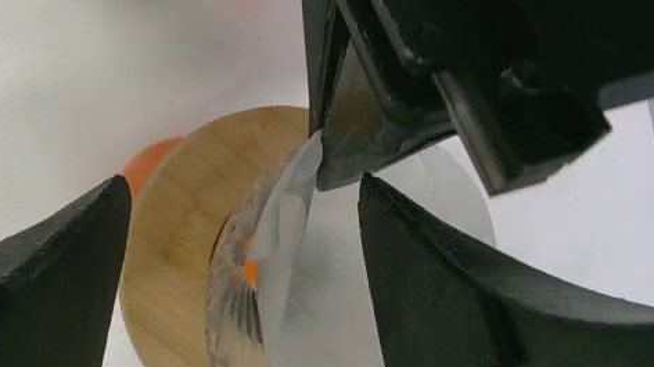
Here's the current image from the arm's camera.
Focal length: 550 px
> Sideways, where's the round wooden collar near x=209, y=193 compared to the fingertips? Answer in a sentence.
The left-right offset of the round wooden collar near x=209, y=193 with respect to the end effector is 13 millimetres to the left.
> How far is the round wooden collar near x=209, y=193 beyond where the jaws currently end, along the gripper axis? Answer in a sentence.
For the fingertips to be even with the round wooden collar near x=209, y=193, the arm must advance 23 millimetres.
